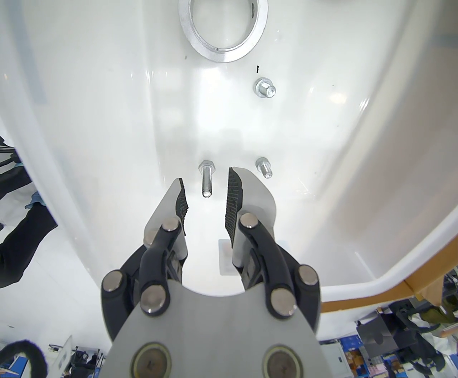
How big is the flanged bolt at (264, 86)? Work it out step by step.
Physical size ≈ 1.4 cm
Endpoints: (264, 77), (264, 97)
Size in pixels = 97 - 77 = 20 px
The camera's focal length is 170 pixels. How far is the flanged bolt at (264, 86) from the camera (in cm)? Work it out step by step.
Depth = focal length · physical size / size in pixels = 170 · 1.4 / 20 = 11.9 cm
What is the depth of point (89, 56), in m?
0.107
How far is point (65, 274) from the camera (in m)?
1.616
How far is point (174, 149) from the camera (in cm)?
15.0
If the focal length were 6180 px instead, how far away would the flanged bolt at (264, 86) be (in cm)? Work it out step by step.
Depth = focal length · physical size / size in pixels = 6180 · 1.4 / 20 = 432.6 cm
